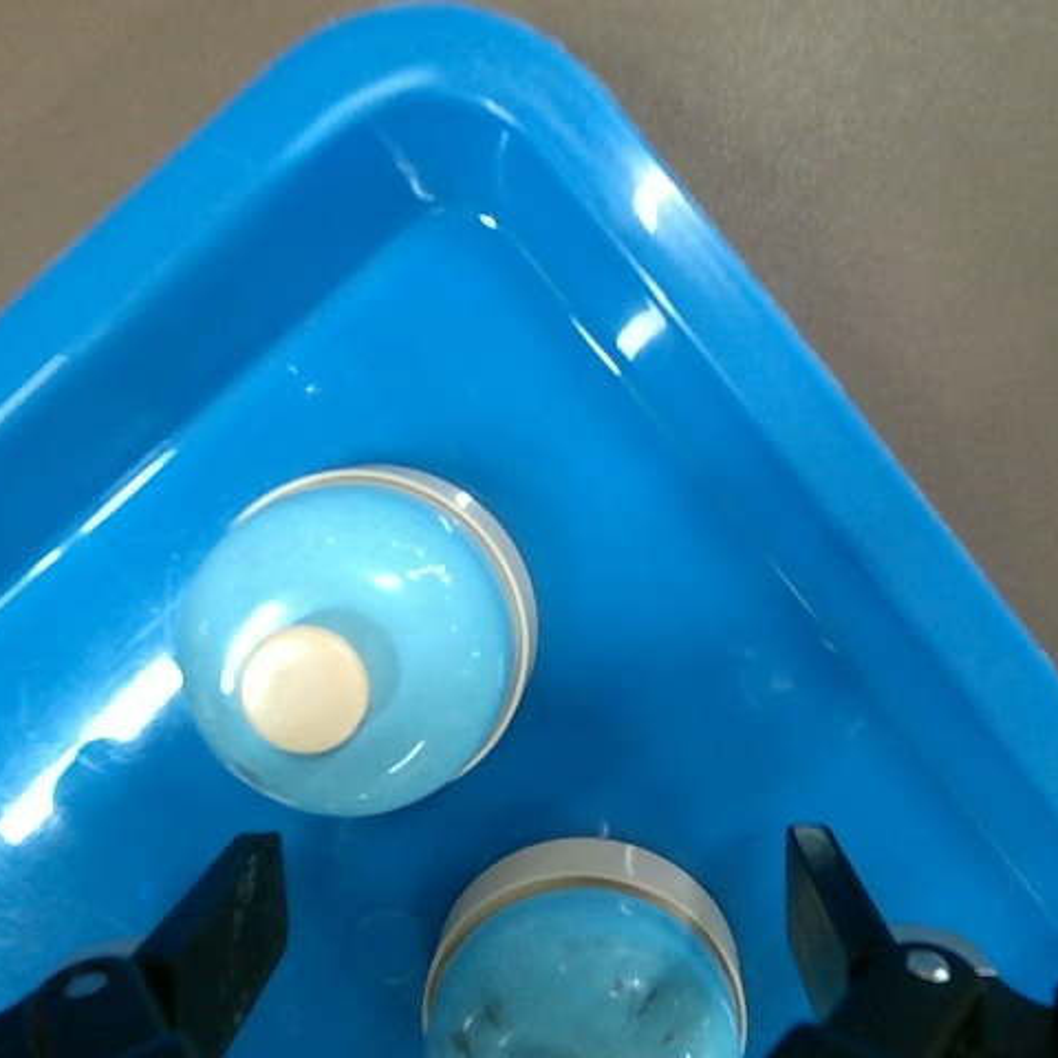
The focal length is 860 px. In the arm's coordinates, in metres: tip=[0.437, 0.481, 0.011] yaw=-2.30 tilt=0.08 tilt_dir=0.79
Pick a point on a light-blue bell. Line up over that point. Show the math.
Light-blue bell: at (583, 970)
Where the gripper would land: (543, 815)
Offset right in the image ~ 0.011 m
Offset up in the image ~ -0.014 m
Image right, in the arm's axes = (cos(yaw), sin(yaw)) = (cos(-2.30), sin(-2.30)) = (-0.666, -0.746)
Image up, in the arm's axes = (-sin(yaw), cos(yaw)) = (0.746, -0.666)
Move = offset right * image right + offset up * image up = 0.011 * (-0.666, -0.746) + (-0.014) * (0.746, -0.666) = (-0.018, 0.001) m
Target = tip + move = (0.437, 0.481) + (-0.018, 0.001) = (0.419, 0.482) m
Length of the move = sqrt((-0.018)**2 + 0.001**2) = 0.018 m
Lined up already (within 0.02 m)? 0.018 < 0.02, so yes
